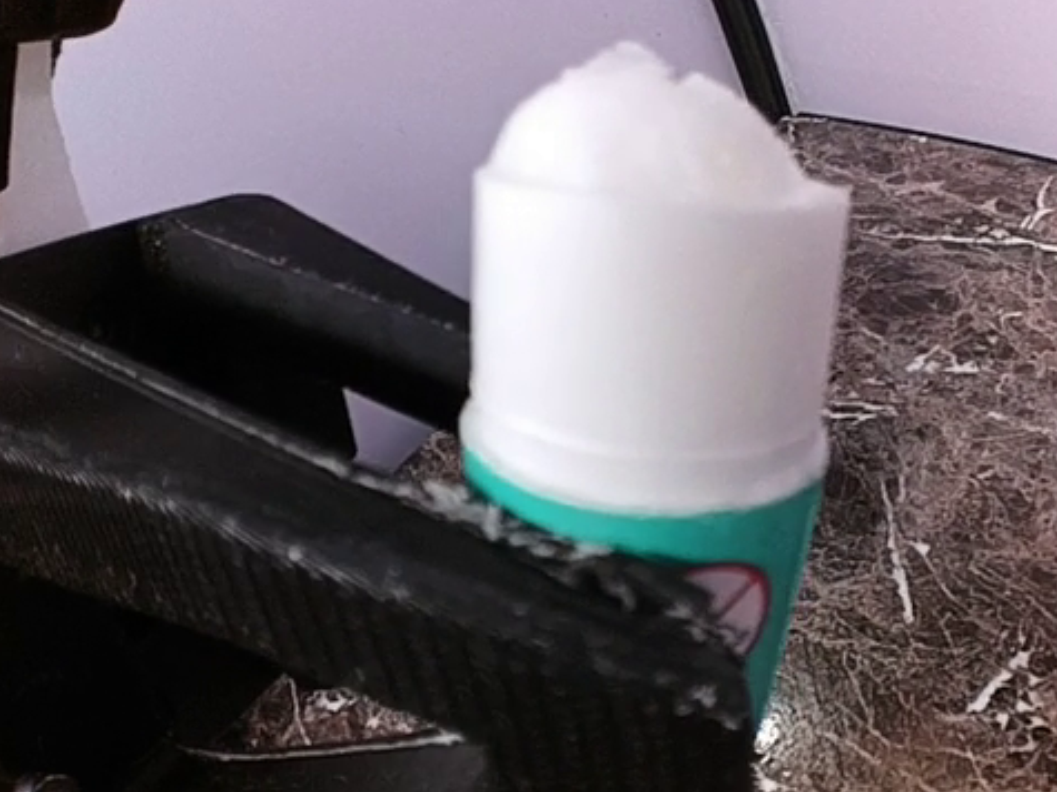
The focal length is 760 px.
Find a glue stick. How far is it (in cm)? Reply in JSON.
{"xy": [648, 394], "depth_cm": 3.9}
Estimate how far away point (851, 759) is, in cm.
30.4
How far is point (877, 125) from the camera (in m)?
0.654
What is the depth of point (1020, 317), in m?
0.423
